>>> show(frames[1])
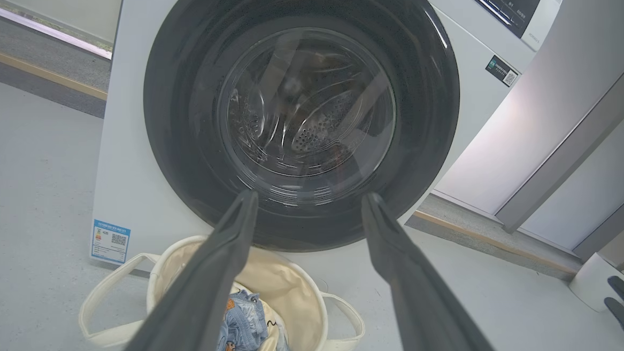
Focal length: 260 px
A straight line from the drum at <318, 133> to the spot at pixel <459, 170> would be 160.0 cm long.
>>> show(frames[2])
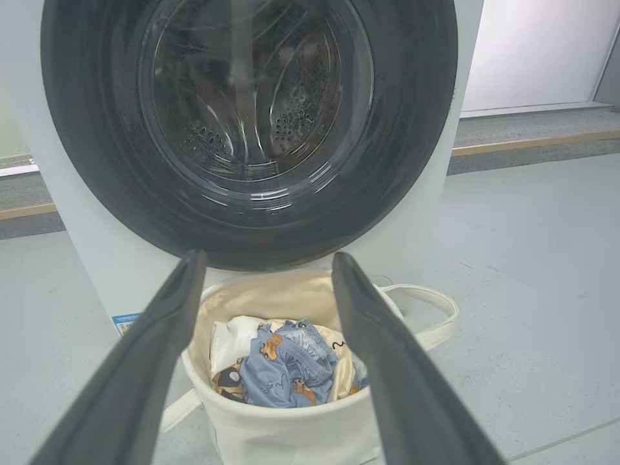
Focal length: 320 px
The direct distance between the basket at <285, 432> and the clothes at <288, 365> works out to 9.2 cm.
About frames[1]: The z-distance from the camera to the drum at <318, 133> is 50.8 cm.
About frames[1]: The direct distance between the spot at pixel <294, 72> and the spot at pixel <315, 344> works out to 46.1 cm.
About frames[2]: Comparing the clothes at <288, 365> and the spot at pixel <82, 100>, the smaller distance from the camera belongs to the spot at pixel <82, 100>.
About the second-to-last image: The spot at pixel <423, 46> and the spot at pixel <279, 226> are 38.7 cm apart.
